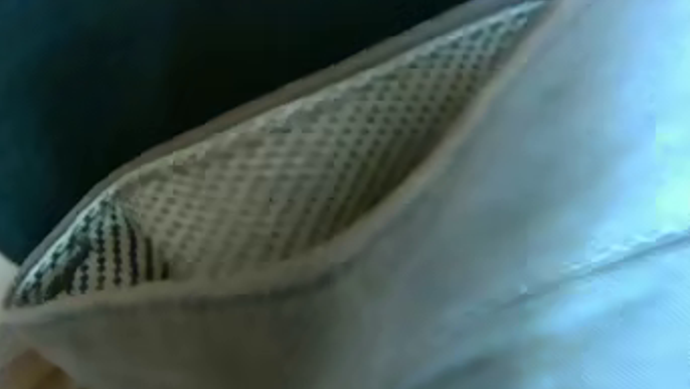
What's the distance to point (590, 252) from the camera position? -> Its depth is about 101 mm.
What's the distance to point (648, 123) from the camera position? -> Its depth is about 98 mm.
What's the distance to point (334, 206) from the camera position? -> Its depth is about 87 mm.
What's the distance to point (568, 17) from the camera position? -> Its depth is about 89 mm.
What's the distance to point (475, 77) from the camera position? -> Its depth is about 87 mm.
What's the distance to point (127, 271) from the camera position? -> Its depth is about 85 mm.
